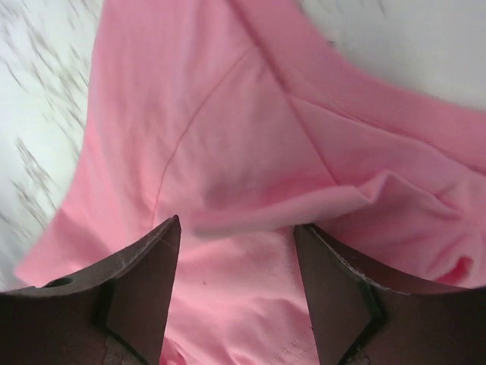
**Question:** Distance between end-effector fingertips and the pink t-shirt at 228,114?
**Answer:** approximately 55 mm

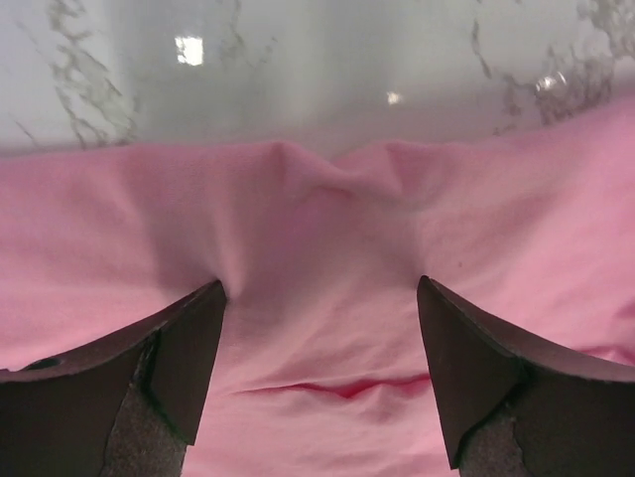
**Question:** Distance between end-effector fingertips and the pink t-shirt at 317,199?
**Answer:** approximately 37 mm

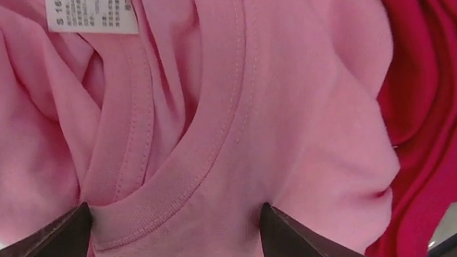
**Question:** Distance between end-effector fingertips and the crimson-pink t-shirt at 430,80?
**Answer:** approximately 128 mm

